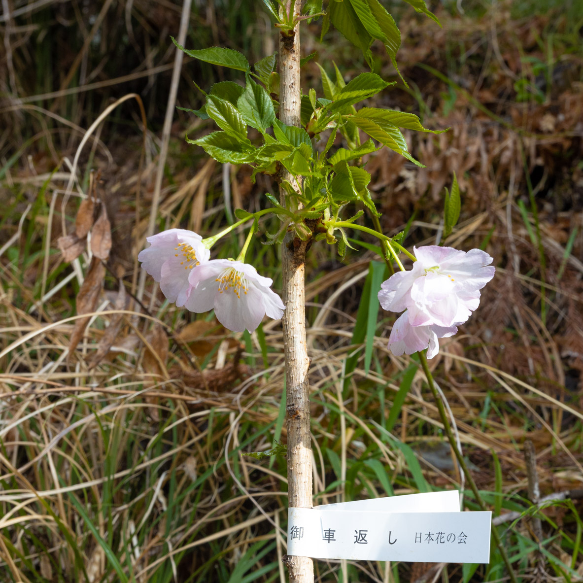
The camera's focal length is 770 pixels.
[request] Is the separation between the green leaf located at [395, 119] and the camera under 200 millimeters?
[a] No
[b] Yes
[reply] a
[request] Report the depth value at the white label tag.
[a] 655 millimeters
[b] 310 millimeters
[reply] b
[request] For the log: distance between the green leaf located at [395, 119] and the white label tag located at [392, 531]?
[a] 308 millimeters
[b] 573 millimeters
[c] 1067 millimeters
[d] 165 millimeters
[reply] d
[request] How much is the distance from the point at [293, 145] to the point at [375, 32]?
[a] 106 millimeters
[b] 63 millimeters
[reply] b
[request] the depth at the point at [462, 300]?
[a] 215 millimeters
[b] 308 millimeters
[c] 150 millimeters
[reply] b
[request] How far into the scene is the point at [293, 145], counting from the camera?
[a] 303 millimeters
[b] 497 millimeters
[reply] a
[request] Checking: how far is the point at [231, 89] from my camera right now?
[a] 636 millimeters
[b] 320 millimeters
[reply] b
